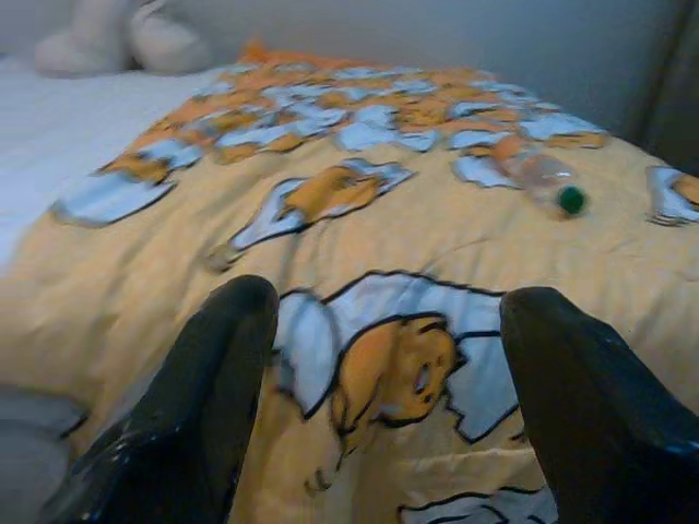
Guess how far point (301, 114) is from the lens. -> The depth is 0.853 m.
How much distance separates the camera from point (426, 151)? -> Point (426, 151) sits about 0.658 m away.
Distance between point (241, 218) and point (459, 471) please -> The distance is about 0.340 m.
Point (419, 416) is how far from the camera? -> 0.419 m or so.
I want to know how far point (426, 151) is from point (476, 124). -> Approximately 0.192 m.
